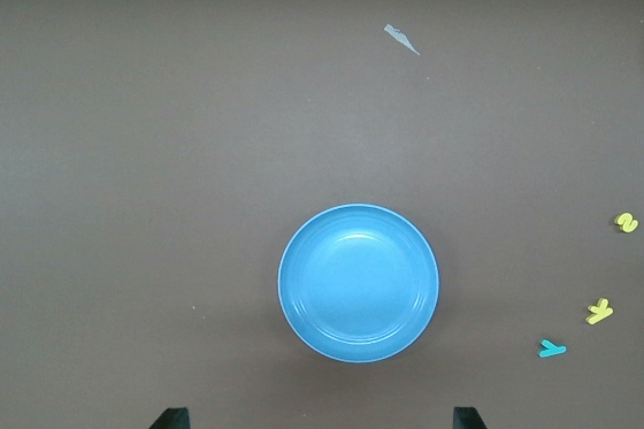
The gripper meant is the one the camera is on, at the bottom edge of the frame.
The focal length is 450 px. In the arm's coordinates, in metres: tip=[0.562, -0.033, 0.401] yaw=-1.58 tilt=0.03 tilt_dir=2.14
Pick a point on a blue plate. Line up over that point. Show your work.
Blue plate: at (359, 275)
Spot straight below the gripper: (352, 264)
Offset right in the picture ≈ 0.009 m
Offset up in the picture ≈ -0.014 m
Picture right, in the arm's axes = (cos(yaw), sin(yaw)) = (cos(-1.58), sin(-1.58)) = (-0.009, -1.000)
Picture up, in the arm's axes = (-sin(yaw), cos(yaw)) = (1.000, -0.009)
Move = offset right × picture right + offset up × picture up = 0.009 × (-0.009, -1.000) + (-0.014) × (1.000, -0.009) = (-0.014, -0.009) m
New position = tip + move = (0.562, -0.033) + (-0.014, -0.009) = (0.548, -0.042) m
Distance to move = √((-0.014)² + (-0.009)²) = 0.017 m
Lined up before the move (within 0.02 m)? 0.017 < 0.02, so yes
